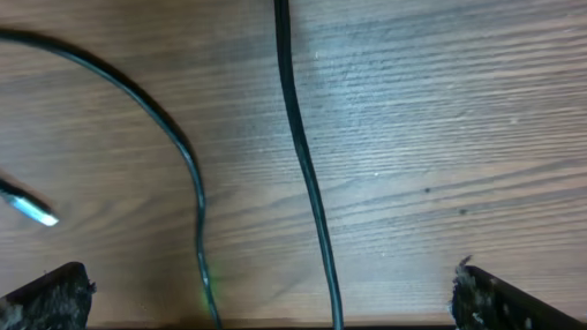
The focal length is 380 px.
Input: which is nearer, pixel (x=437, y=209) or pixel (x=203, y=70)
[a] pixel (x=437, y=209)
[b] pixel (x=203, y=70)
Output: b
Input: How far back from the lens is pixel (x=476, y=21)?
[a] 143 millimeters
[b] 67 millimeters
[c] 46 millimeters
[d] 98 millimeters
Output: a
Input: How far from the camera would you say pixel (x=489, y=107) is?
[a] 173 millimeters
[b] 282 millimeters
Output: a
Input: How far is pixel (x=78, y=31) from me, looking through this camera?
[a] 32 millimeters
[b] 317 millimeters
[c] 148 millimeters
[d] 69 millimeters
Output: c
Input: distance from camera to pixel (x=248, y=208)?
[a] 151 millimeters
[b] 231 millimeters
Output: b
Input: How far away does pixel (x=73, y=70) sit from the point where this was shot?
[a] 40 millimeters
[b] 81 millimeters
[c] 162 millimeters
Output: c
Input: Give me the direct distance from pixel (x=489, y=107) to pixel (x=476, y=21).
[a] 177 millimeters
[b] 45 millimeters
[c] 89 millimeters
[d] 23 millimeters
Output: b
